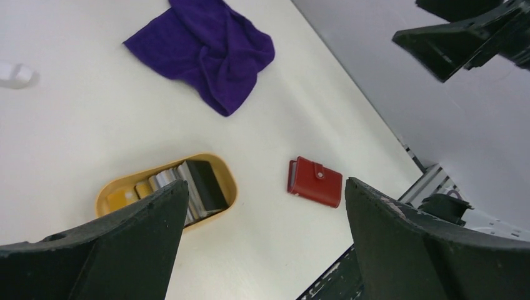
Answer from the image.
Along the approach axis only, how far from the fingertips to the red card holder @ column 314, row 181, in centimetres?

20.2 centimetres ahead.

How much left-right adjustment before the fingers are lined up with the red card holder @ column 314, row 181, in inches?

3.5 inches to the right to line up with the red card holder @ column 314, row 181.

